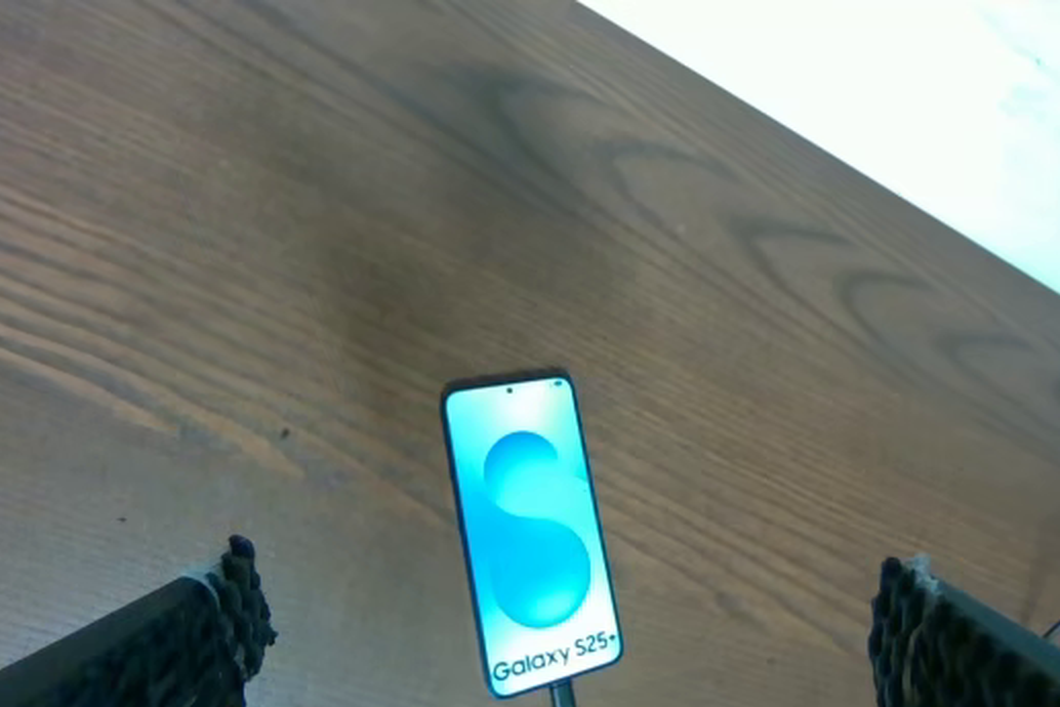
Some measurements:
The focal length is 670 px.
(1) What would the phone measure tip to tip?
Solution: About 6.3 in.
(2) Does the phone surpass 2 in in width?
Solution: Yes.
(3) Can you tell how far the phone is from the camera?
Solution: About 14.0 in.
